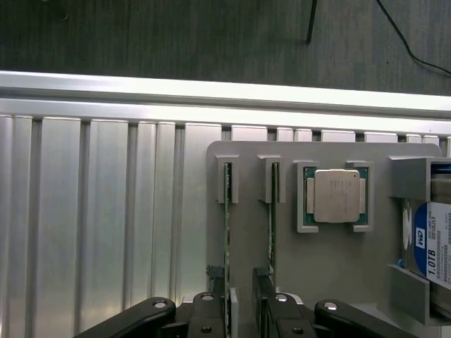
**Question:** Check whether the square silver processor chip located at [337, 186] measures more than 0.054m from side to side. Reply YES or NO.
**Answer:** NO

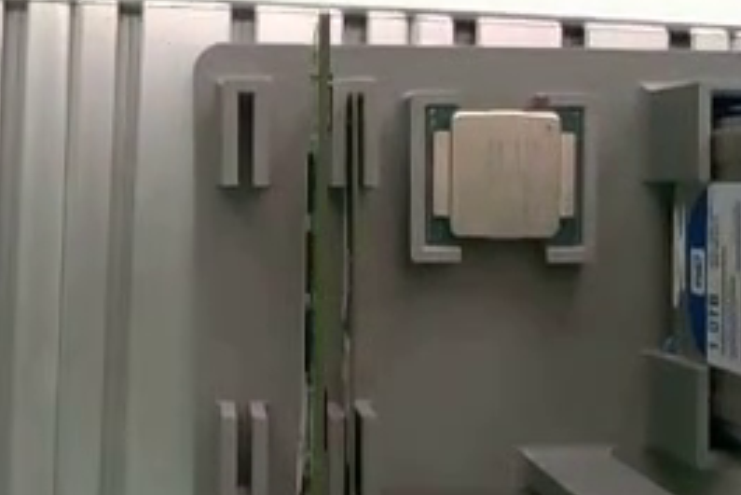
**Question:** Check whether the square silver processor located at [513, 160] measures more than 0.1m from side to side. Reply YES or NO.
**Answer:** NO

